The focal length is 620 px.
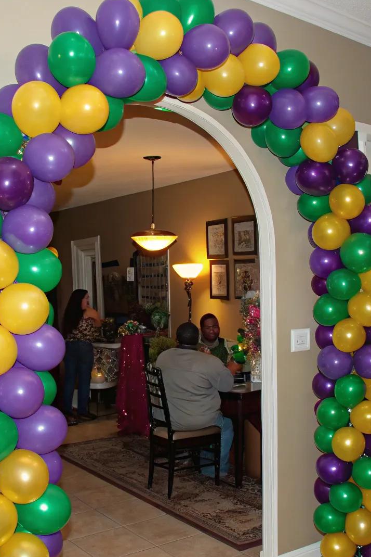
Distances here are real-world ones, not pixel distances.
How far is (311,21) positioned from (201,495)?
331 cm

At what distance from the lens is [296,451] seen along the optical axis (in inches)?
132

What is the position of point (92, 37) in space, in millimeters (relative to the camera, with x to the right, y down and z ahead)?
(-337, -875, 2261)

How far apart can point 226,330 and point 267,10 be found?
170 inches

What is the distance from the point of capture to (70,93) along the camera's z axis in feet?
7.11

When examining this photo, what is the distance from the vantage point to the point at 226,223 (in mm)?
7073

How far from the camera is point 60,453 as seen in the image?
5.92 metres

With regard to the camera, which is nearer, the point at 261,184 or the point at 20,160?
the point at 20,160

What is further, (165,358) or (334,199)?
(165,358)

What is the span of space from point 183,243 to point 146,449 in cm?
282

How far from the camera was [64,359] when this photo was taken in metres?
7.10

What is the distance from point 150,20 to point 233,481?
145 inches

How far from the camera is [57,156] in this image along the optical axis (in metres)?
2.08

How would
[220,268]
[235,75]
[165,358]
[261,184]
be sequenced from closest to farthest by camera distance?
[235,75], [261,184], [165,358], [220,268]

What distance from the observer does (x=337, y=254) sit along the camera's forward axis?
3148 mm

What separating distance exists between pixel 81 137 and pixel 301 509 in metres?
2.33

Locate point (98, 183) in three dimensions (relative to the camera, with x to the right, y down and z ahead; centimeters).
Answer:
(-108, -119, 775)

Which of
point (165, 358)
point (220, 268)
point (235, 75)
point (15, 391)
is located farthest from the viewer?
point (220, 268)

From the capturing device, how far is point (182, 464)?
5245mm

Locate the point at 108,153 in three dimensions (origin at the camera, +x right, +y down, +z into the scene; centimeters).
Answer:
(-75, -122, 604)

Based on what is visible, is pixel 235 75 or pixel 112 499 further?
pixel 112 499

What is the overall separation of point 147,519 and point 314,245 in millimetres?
2188

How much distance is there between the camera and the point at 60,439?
2.12 meters
